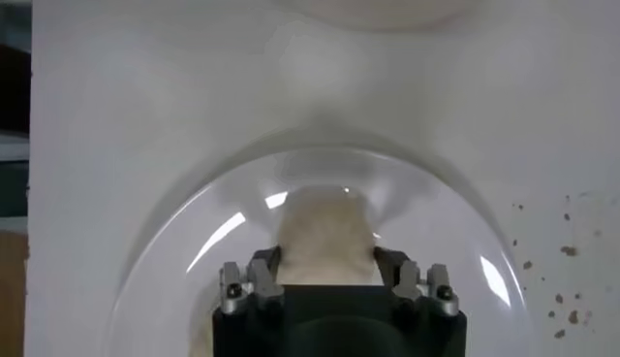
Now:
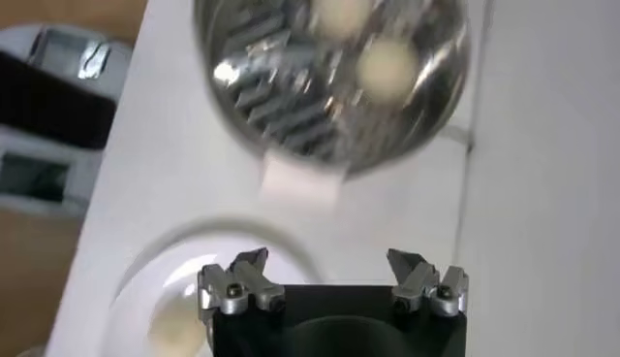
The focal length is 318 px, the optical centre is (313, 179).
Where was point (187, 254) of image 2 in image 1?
[225, 211]
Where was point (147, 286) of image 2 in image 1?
[167, 286]
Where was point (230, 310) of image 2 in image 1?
on the gripper
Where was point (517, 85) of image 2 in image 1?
out of view
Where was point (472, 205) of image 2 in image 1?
out of view
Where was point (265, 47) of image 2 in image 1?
out of view
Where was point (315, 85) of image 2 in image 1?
out of view
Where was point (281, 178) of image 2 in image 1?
out of view
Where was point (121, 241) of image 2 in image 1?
[103, 215]
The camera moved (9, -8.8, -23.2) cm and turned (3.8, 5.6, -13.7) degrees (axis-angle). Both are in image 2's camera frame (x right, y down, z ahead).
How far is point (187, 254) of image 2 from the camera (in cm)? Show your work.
In image 1: (225, 211)
Lens distortion: small
Corrected for the turn = (225, 211) rotated by (-3.8, -5.6, 13.7) degrees = (182, 207)
Parallax in y = 207 − 254 = -47 px
Pixels from centre = 207 − 179 = 28 px
Depth = (focal length × move down − pixels from centre × move ahead) ÷ parallax = (318 × (-8.8) − 28 × (-23.2)) ÷ (-47) = (-2798.4 − (-649.6)) ÷ (-47) = -2148.8 ÷ (-47) = 45.7 cm
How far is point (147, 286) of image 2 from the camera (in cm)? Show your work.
In image 1: (167, 286)
Lens distortion: small
Corrected for the turn = (167, 286) rotated by (-3.8, -5.6, 13.7) degrees = (98, 272)
Parallax in x = 98 − 147 = -49 px
Pixels from centre = 98 − 313 = -215 px
Depth = (focal length × move right − pixels from centre × move ahead) ÷ parallax = (318 × 9 − (-215) × (-23.2)) ÷ (-49) = (2862 − 4988) ÷ (-49) = -2126 ÷ (-49) = 43.4 cm
